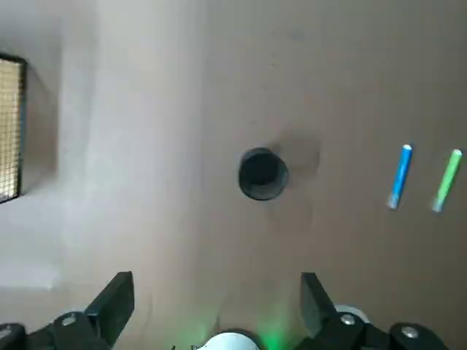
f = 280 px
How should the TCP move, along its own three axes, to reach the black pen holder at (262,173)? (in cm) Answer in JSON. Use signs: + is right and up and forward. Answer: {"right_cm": 6.5, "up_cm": 1.0, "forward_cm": 43.9}
